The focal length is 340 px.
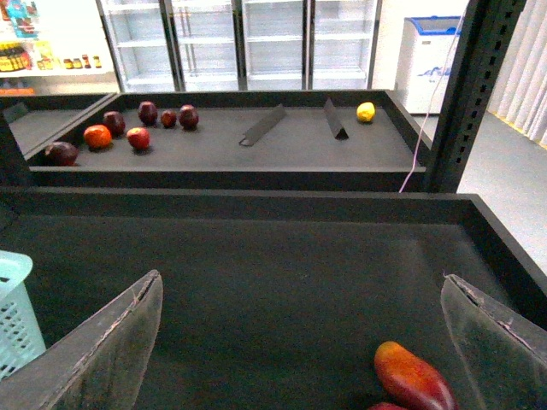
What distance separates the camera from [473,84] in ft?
2.117

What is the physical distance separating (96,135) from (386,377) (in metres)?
1.138

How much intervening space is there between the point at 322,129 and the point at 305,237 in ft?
2.048

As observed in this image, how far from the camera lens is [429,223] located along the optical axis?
0.793 metres

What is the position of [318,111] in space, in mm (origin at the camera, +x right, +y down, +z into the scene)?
(191, -416, 1447)

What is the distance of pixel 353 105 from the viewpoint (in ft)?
4.852

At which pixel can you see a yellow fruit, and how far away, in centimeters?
(366, 112), 130.2 centimeters

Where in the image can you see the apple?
[389, 407]

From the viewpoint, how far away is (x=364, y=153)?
1.080 meters

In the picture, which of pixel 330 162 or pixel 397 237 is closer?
pixel 397 237

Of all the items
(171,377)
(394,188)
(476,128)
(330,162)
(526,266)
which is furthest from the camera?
(330,162)

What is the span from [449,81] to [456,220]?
30.9 centimetres

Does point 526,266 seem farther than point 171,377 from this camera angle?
Yes

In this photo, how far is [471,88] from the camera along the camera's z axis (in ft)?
2.143

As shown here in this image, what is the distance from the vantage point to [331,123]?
1.292 meters

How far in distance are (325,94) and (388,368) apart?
4.044 ft

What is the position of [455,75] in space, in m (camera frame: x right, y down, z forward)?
(0.367, -0.269, 0.679)

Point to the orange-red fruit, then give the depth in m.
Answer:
(413,376), 0.449 m

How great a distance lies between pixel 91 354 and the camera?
6.6 cm

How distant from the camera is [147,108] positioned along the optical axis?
133.2 cm
